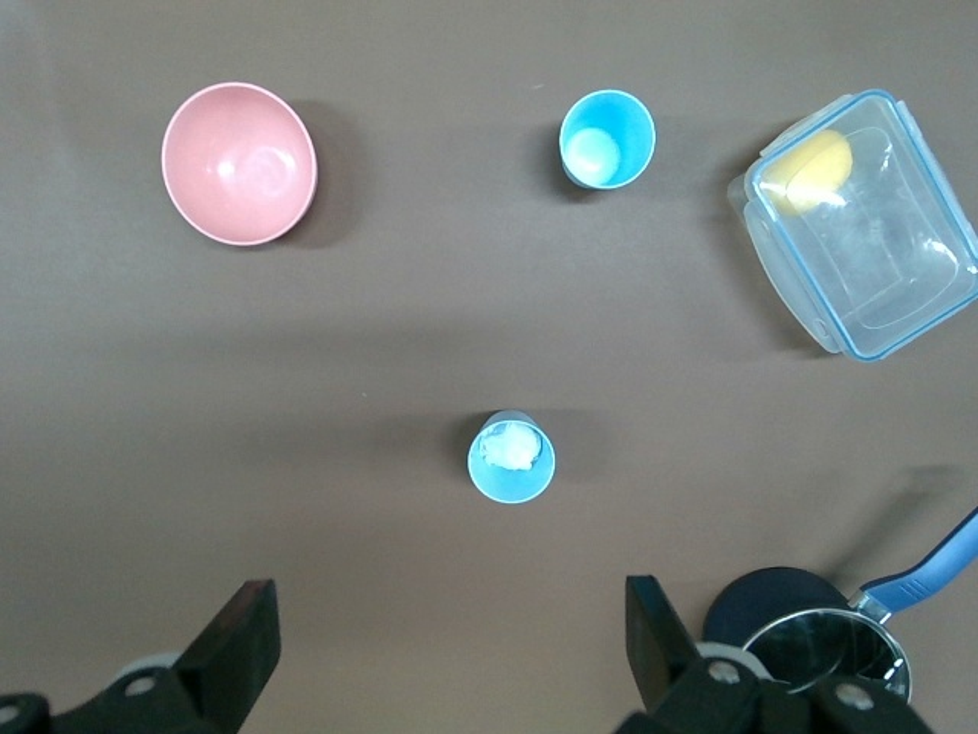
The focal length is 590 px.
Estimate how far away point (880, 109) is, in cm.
47.9
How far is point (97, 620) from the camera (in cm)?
64.3
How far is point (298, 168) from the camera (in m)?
0.542
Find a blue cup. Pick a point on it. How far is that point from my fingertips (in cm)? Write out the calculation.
Where the fingertips would meet: pixel (453, 584), depth ≈ 16.4 cm
Blue cup: pixel (608, 129), depth ≈ 53.7 cm
Ahead = object depth - fingertip depth = 53.7 - 16.4 = 37.3 cm
Right of the fingertips ≈ 11.7 cm
Down from the fingertips ≈ -27.9 cm
Distance = sqrt(ahead^2 + right^2 + down^2) = sqrt(37.3^2 + 11.7^2 + (-27.9)^2) = 48.0 cm
